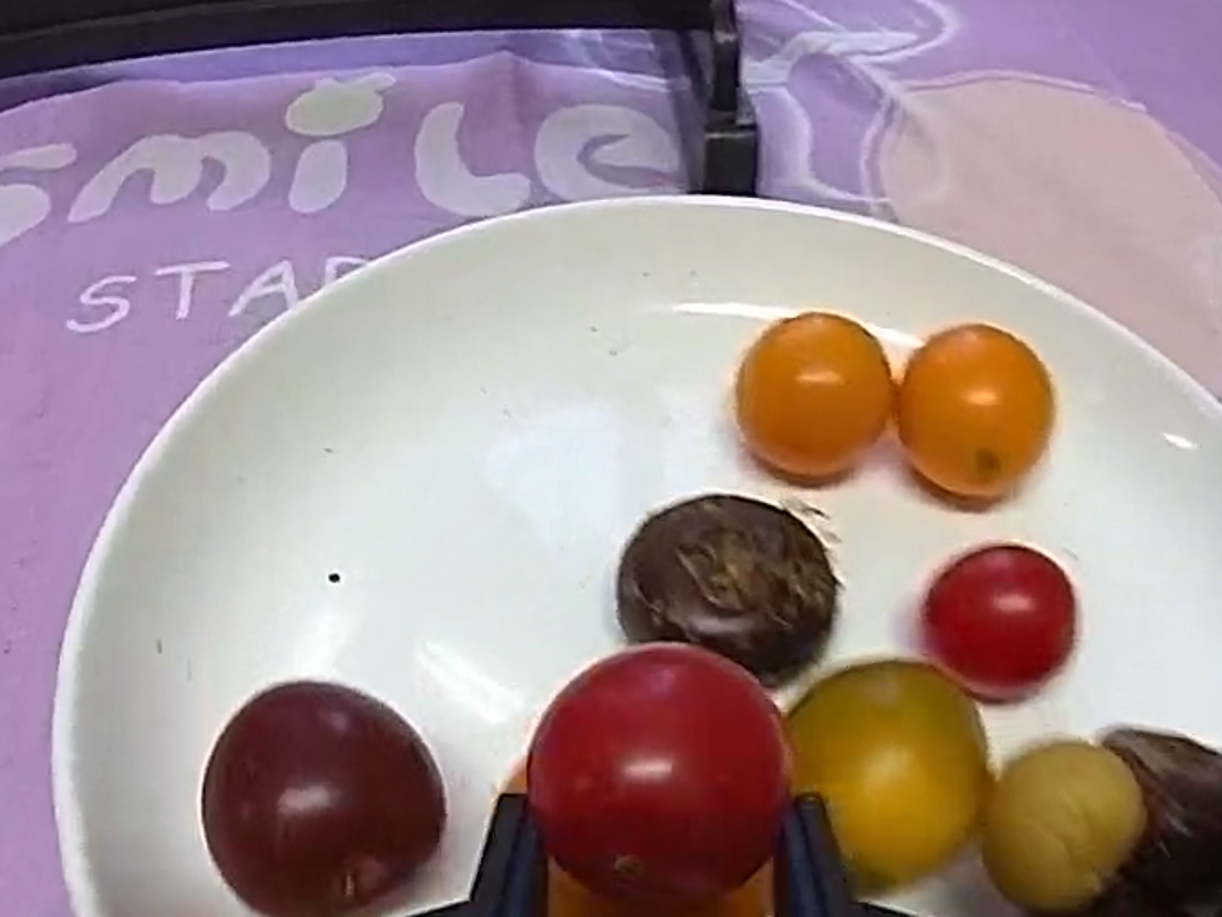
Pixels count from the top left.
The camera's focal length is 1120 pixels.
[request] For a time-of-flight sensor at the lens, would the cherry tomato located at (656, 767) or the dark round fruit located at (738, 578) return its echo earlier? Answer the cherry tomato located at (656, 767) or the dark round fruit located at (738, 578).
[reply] the cherry tomato
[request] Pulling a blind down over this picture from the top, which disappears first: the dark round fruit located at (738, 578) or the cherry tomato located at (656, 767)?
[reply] the dark round fruit
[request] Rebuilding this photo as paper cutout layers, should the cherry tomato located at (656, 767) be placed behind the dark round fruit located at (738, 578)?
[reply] no
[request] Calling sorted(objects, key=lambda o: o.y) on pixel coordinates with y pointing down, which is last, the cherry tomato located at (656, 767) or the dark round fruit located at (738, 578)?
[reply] the cherry tomato
